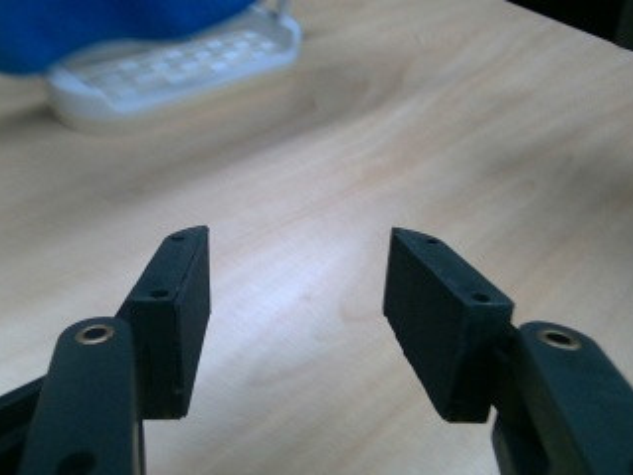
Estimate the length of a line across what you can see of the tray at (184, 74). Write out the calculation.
Real size: about 16.1 cm
Edge pixels: (50, 101), (301, 36)
Apparent size = sqrt((301 - 50)^2 + (101 - 36)^2) = 259 px
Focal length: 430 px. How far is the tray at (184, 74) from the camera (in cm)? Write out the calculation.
Depth = focal length * real size / apparent size = 430 * 16.1 / 259 = 26.7 cm
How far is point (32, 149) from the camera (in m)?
0.220
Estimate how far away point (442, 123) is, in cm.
27.6
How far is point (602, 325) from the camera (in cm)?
18.1
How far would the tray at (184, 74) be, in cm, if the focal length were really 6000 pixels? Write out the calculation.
Depth = focal length * real size / apparent size = 6000 * 16.1 / 259 = 373.0 cm
